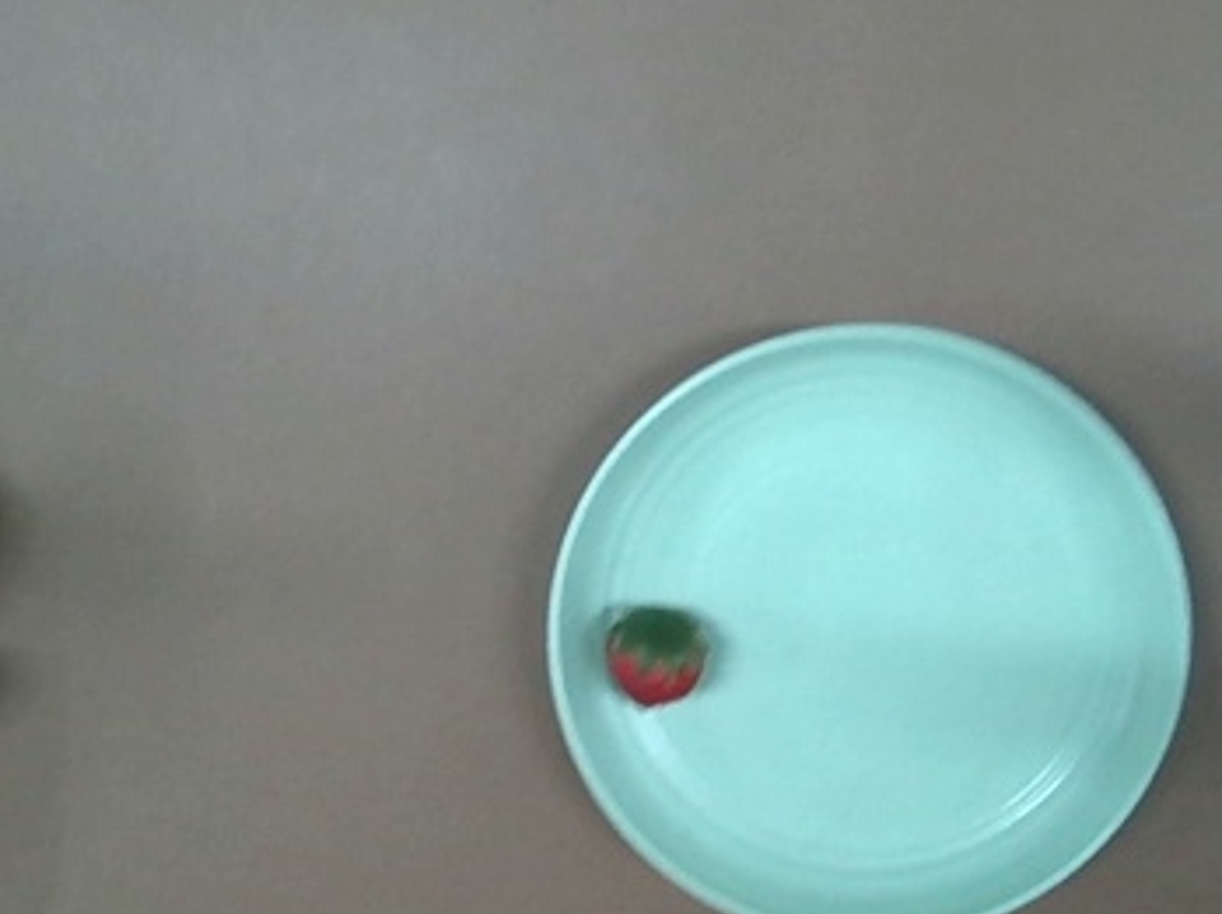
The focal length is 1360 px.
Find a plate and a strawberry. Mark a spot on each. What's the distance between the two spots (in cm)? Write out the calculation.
Plate: at (922, 558), depth ≈ 43.8 cm
Strawberry: at (660, 646), depth ≈ 43.3 cm
Offset across the image ≈ 8.9 cm
Depth offset = 43.8 - 43.3 = 0.5 cm
Distance = sqrt(offset across the image^2 + depth offset^2) = sqrt(8.9^2 + 0.5^2) = 8.9 cm
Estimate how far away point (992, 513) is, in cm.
43.3
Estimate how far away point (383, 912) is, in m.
0.48
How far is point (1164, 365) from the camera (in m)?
0.42
